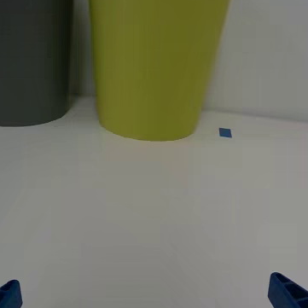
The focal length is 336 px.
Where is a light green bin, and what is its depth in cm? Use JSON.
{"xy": [156, 39], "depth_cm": 39.8}
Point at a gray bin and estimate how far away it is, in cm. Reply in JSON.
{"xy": [9, 27], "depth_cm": 40.2}
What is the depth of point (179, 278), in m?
0.26
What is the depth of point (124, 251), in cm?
27.8
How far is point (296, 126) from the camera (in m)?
0.59
